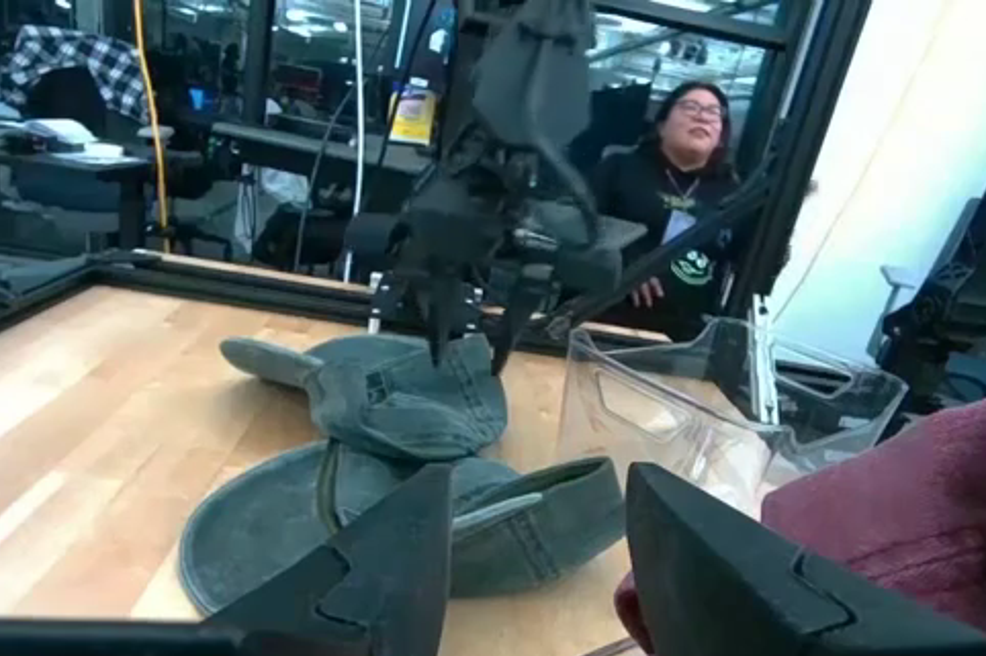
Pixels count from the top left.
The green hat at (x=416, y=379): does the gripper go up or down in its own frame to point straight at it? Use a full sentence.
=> To aim directly at the green hat at (x=416, y=379), the end effector must shift, in its own frame, down.
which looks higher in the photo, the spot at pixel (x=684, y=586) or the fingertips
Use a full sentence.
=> The fingertips are higher in the photo.
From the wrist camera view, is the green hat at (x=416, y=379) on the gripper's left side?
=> Yes.
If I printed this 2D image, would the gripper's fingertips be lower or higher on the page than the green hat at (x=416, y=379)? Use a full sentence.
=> The gripper's fingertips are lower in the 2D image.
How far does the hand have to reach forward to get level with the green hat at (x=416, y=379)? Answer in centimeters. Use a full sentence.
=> The forward distance from the fingertips along the tool axis to the green hat at (x=416, y=379) is 35 centimeters.
